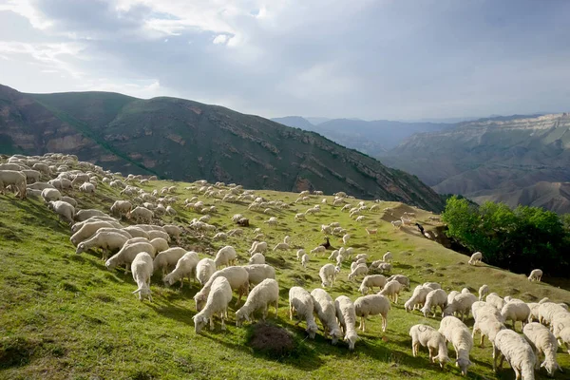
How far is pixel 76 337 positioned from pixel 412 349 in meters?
13.4

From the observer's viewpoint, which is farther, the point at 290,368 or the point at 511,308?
the point at 511,308

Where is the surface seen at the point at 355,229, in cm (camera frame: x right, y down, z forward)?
(1062, 591, 4938)

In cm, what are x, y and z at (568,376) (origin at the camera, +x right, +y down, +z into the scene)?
(1213, 798, 1408)

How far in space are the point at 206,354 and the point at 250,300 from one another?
146 inches

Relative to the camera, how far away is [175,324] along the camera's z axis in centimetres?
1348

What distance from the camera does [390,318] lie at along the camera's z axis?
1936cm

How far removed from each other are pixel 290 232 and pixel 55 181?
29.6m

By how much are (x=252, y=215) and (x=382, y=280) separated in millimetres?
33975

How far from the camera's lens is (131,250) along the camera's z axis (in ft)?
60.0

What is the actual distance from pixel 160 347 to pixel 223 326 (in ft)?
9.99

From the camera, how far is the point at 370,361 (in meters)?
13.1

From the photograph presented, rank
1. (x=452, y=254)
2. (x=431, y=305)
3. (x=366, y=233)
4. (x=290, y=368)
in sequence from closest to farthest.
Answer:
(x=290, y=368) → (x=431, y=305) → (x=452, y=254) → (x=366, y=233)

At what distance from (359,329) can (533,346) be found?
7688mm

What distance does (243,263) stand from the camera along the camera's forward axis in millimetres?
26719

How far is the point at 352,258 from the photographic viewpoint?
38.0 metres

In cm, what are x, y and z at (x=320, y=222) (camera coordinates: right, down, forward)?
(592, 545, 5472)

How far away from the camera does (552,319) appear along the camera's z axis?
709 inches

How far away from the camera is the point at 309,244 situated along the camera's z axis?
144ft

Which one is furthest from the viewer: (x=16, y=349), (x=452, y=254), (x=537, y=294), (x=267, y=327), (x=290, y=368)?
(x=452, y=254)

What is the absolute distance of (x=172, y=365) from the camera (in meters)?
10.4

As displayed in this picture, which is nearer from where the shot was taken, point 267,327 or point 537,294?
point 267,327

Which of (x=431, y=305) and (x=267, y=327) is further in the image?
(x=431, y=305)
